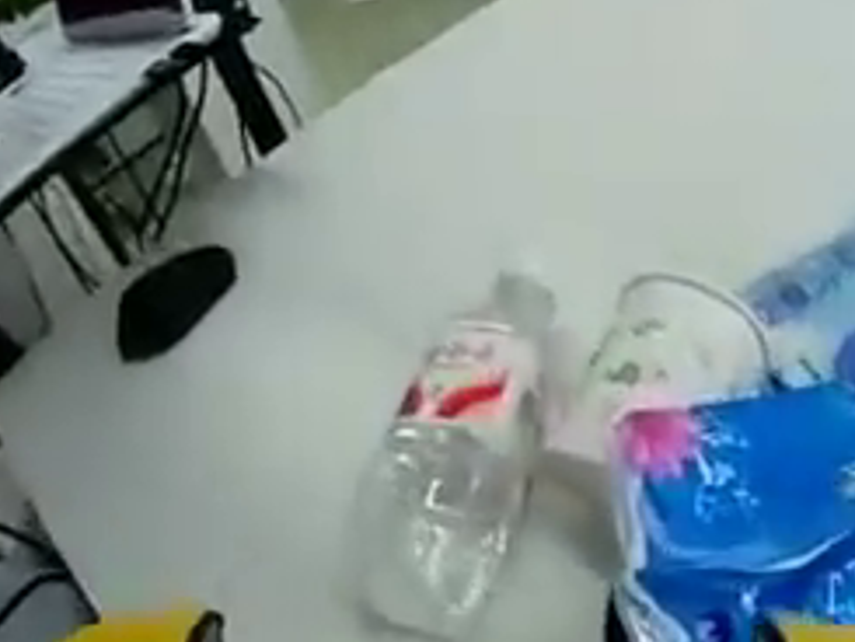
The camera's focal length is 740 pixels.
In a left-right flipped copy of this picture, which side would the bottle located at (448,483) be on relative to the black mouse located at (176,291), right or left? left
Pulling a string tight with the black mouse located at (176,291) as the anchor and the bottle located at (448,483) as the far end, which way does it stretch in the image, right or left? right
